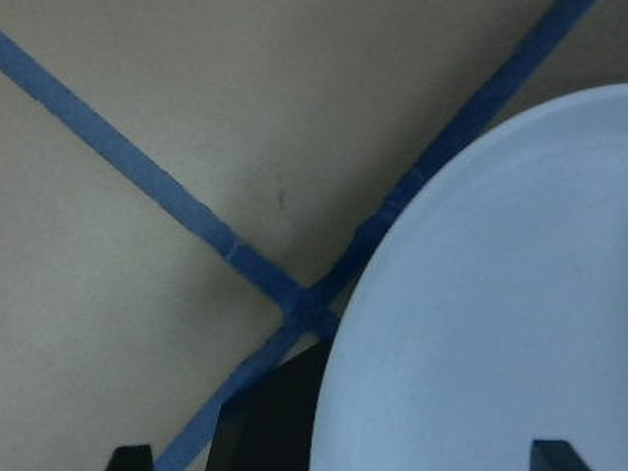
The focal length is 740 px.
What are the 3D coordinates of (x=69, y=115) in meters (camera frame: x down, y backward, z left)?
(-0.038, -0.233, 0.078)

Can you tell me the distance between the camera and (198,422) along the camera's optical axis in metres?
0.25

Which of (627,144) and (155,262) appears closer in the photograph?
(627,144)

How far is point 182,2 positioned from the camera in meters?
0.23

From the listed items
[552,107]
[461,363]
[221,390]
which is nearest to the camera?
[552,107]

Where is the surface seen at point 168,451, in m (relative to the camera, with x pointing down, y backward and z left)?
(0.072, -0.249, 0.049)

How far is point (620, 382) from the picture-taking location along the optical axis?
0.754 ft

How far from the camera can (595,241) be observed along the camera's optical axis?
22.3cm

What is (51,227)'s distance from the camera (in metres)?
0.24

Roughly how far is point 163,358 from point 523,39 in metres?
0.15

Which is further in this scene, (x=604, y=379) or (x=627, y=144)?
(x=604, y=379)

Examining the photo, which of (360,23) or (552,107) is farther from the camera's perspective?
(360,23)

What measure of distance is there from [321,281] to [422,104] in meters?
0.07

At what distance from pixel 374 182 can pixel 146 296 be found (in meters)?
0.08

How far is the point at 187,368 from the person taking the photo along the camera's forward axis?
9.69 inches

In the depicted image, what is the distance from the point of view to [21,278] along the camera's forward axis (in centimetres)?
24.0

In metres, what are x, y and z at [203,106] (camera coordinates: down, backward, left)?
(-0.041, -0.235, 0.035)

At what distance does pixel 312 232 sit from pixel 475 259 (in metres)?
0.05

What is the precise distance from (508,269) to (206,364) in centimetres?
10.1

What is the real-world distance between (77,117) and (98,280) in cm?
5.3

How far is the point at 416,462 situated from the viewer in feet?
0.72

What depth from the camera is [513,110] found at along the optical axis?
0.24 meters

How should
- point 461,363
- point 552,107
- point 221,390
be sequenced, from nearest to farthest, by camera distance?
point 552,107
point 461,363
point 221,390
